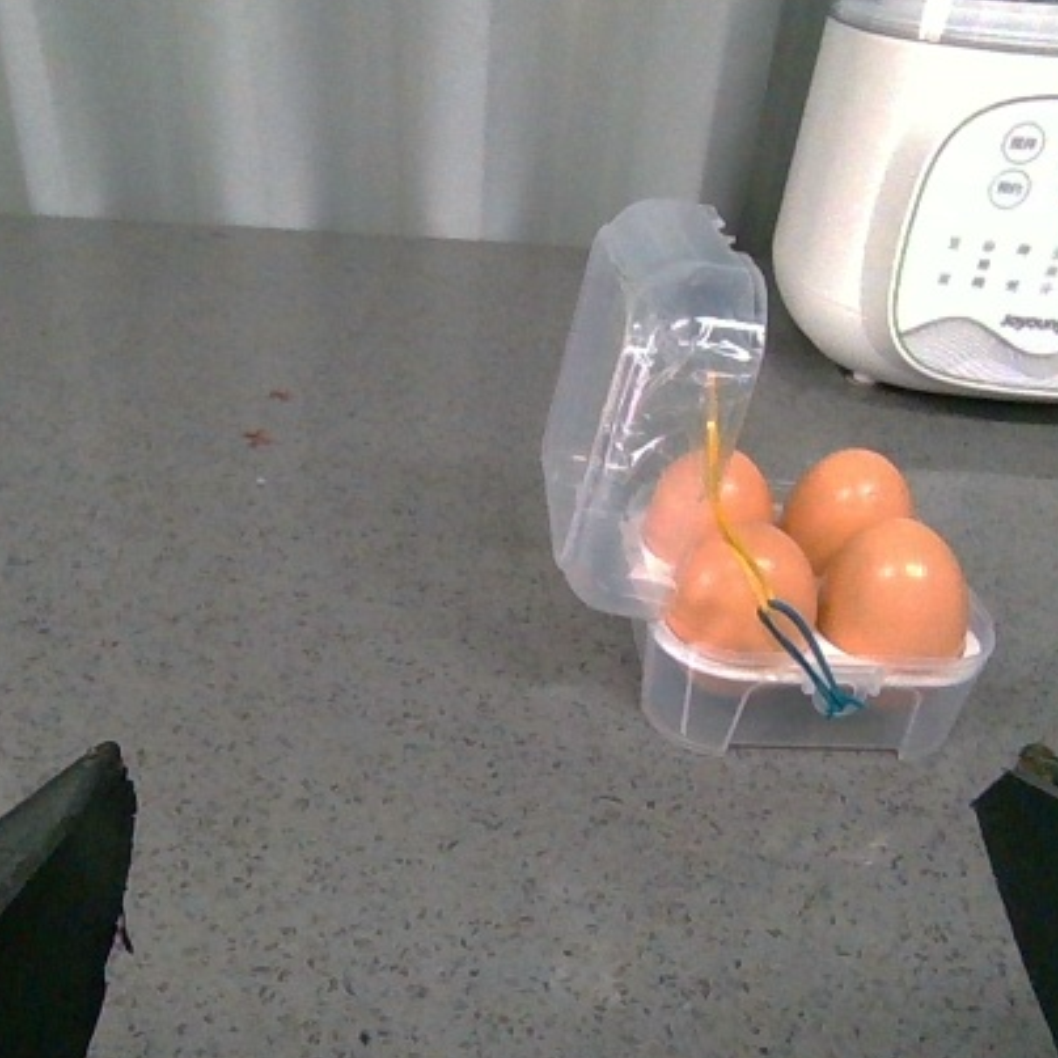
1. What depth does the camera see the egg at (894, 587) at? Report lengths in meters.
0.292 m
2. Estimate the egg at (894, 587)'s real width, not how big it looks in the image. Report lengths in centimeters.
4.0 cm
